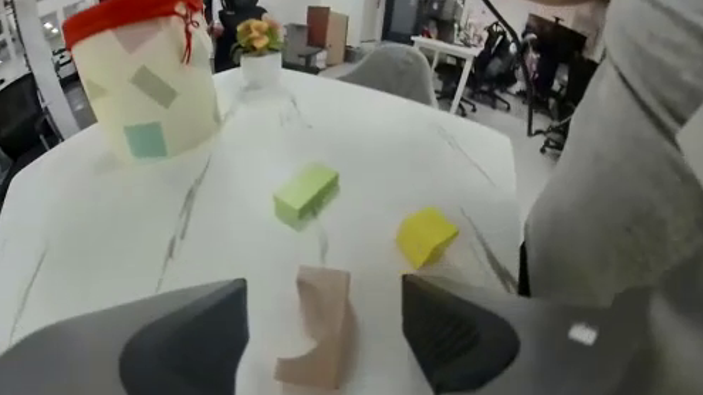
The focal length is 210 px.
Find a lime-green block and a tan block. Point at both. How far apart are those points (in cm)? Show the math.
Lime-green block: at (306, 193), depth ≈ 18.3 cm
Tan block: at (318, 326), depth ≈ 11.3 cm
Difference across the image ≈ 7.6 cm
Depth difference = 18.3 - 11.3 = 7.0 cm
Straight-line distance = √(difference across the image² + depth difference²) = √(7.6² + 7.0²) = 10.3 cm
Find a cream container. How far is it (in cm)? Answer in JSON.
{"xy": [141, 80], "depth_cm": 17.2}
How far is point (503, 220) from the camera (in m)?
0.182
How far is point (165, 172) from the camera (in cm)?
22.3
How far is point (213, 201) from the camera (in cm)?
19.5
